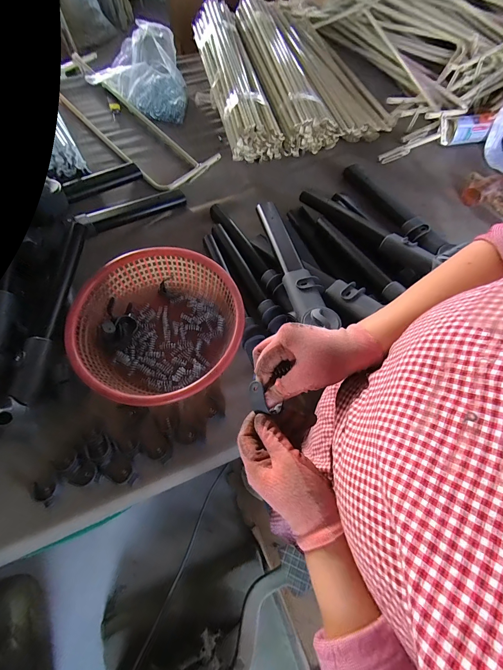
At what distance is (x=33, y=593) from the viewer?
3.238 feet

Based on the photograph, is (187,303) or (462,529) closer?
(462,529)

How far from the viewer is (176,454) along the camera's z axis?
1.656 ft

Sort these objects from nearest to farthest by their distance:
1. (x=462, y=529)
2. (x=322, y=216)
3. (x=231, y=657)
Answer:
1. (x=462, y=529)
2. (x=322, y=216)
3. (x=231, y=657)

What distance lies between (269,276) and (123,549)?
112.8cm

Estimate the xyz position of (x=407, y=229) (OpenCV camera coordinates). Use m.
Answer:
(0.365, -0.248, 0.692)

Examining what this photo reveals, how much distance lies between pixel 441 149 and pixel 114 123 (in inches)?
37.48

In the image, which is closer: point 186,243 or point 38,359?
point 38,359

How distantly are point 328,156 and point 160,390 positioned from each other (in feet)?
2.547

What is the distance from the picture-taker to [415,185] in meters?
0.797

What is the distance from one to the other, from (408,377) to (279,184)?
2.422 feet

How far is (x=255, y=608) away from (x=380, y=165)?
1376 millimetres

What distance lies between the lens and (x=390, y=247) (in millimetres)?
604

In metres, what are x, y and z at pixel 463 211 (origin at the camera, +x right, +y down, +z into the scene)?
(0.543, -0.317, 0.757)

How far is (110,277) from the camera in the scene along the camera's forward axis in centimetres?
57.1

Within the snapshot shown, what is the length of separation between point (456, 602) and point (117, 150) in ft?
3.425

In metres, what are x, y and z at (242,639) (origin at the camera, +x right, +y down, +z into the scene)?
(-0.027, 0.885, 0.858)

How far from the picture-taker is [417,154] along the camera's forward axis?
815mm

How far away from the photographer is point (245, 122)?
754 millimetres

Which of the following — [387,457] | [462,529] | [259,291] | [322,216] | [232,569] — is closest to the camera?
[462,529]

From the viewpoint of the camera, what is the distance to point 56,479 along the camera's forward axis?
485 mm

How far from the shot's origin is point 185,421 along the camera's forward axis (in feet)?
1.740
